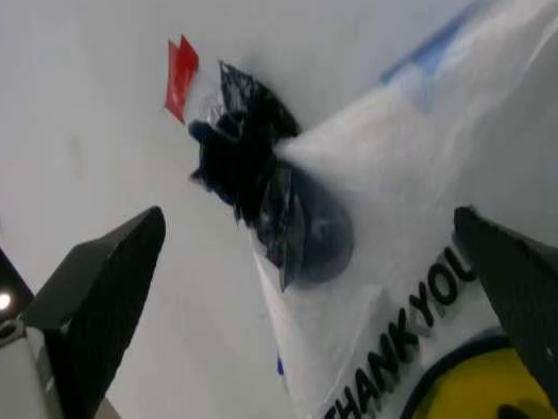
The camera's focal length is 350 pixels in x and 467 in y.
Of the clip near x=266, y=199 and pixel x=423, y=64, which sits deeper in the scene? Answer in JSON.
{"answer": "clip near x=266, y=199"}

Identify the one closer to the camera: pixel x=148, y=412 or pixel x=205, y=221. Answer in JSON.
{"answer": "pixel x=205, y=221"}

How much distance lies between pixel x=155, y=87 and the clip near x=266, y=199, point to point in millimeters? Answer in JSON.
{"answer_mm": 158}

